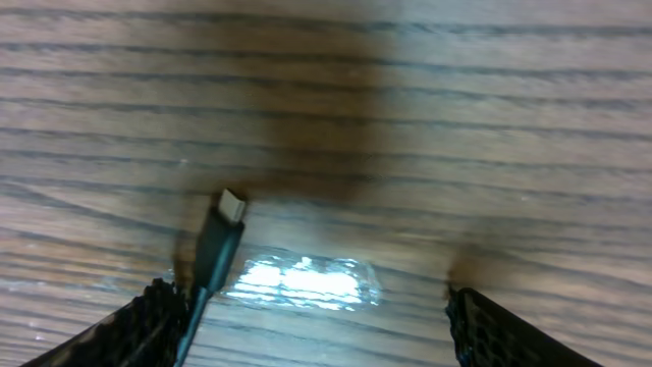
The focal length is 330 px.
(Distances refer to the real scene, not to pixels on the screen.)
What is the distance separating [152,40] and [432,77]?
68 millimetres

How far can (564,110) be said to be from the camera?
0.273 feet

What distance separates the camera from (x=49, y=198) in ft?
0.304

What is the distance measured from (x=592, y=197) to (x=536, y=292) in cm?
3.3

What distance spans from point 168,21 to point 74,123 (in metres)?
0.037

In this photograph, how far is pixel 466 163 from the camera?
0.088 metres

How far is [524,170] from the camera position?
8.8cm

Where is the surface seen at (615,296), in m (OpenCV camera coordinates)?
(0.090, 0.035, 0.101)

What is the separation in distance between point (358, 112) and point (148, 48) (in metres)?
0.053

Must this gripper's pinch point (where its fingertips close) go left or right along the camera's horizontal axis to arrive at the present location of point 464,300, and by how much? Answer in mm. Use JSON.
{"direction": "right", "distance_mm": 38}

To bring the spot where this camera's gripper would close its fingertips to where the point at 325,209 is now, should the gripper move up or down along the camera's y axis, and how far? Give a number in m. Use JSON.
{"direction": "up", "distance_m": 0.027}

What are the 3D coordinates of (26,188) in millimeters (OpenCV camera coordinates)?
(-83, 2, 92)

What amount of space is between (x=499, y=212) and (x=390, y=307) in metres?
0.043

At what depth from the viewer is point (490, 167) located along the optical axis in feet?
0.290

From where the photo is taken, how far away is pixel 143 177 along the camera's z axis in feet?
0.296

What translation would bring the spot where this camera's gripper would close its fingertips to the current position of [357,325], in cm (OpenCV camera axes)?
(1.1, 1.1, 1.1)

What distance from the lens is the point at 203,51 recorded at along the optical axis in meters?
0.080

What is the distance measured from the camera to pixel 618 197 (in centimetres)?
9.1

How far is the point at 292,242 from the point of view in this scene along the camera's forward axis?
0.096 m

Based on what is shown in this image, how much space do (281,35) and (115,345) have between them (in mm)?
74

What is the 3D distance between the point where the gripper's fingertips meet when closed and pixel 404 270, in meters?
0.026

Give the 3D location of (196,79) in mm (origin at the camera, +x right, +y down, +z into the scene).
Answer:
(-32, -25, 82)

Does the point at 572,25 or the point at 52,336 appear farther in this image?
the point at 52,336

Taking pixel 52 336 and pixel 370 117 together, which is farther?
pixel 52 336
